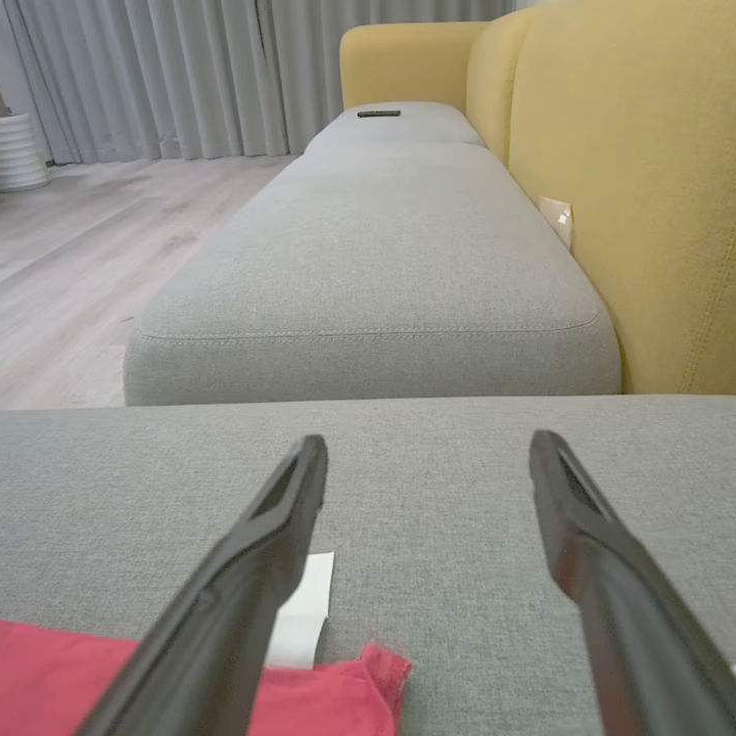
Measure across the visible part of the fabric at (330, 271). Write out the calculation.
True size ≈ 49.5 cm
Endpoints: (175, 276), (577, 265)
Apparent size = √((577 - 175)² + (276 - 265)²) = 402 px
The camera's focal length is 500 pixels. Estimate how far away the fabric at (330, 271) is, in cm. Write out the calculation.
Distance from the camera = focal length × true size / apparent size = 500 × 49.5 / 402 = 61.6 cm
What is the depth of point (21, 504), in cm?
26.5
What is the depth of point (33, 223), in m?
2.150
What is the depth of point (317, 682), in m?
0.175
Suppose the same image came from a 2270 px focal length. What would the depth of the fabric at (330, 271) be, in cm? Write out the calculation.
Distance from the camera = focal length × true size / apparent size = 2270 × 49.5 / 402 = 279.5 cm
